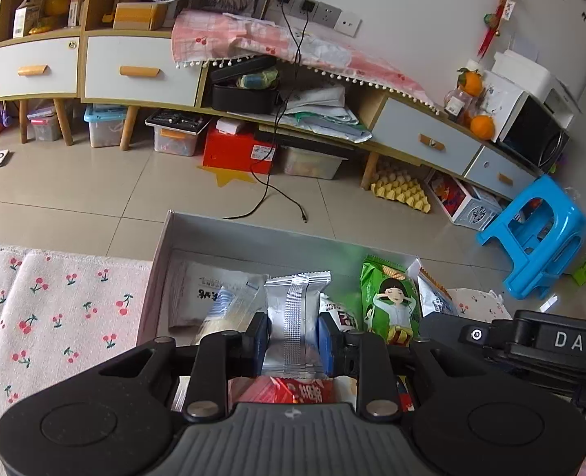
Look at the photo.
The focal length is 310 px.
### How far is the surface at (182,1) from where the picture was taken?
The camera is 69.7 centimetres from the surface at (182,1).

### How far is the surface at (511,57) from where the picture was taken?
The camera is 82.5 centimetres from the surface at (511,57).

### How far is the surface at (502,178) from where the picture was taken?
The camera is 108.7 centimetres from the surface at (502,178).

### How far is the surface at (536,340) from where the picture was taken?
The camera is 7.7 centimetres from the surface at (536,340).

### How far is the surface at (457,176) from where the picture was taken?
The camera is 108.1 centimetres from the surface at (457,176).

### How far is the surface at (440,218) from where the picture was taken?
The camera is 119.0 centimetres from the surface at (440,218).

